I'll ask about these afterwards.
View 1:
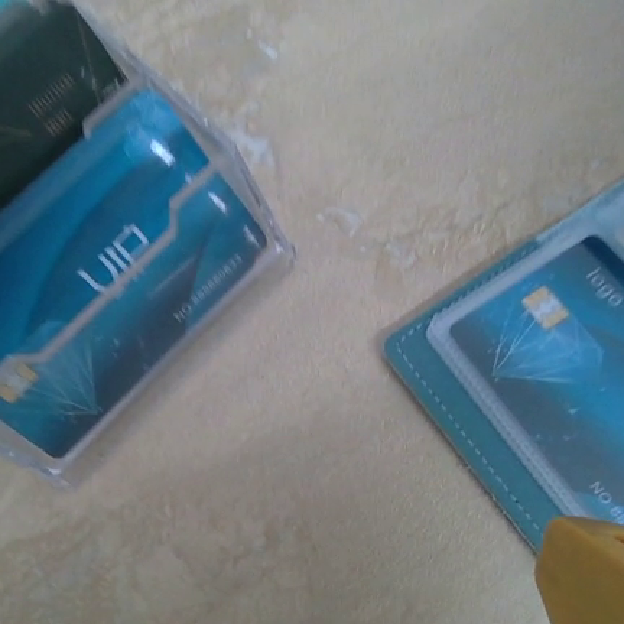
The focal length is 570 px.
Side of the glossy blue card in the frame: left.
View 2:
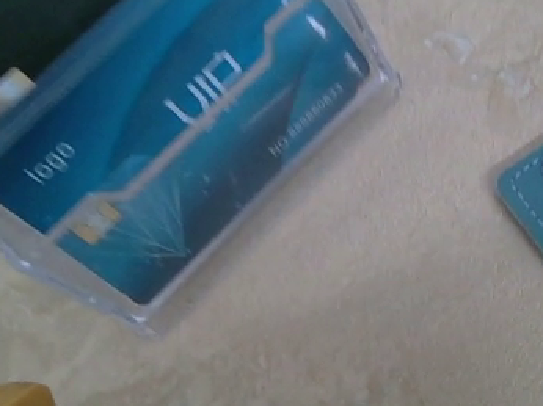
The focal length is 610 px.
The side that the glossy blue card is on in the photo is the left.
